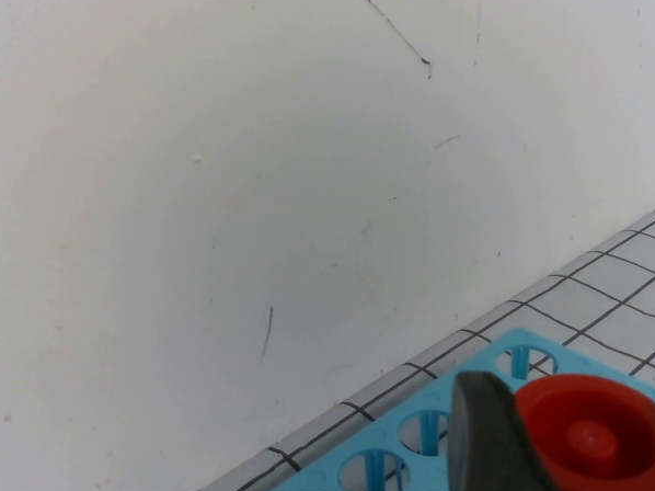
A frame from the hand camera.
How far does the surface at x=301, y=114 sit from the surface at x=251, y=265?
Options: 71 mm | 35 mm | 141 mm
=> 71 mm
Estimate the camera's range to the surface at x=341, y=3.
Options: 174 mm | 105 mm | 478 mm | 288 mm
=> 288 mm
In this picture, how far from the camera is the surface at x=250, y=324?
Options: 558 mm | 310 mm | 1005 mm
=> 310 mm
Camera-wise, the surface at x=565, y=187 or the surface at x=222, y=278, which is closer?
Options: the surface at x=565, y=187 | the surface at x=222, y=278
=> the surface at x=222, y=278
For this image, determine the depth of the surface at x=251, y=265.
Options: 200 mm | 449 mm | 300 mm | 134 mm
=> 300 mm
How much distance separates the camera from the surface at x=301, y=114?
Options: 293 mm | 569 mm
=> 293 mm
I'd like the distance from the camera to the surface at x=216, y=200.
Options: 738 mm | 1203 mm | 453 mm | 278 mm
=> 278 mm
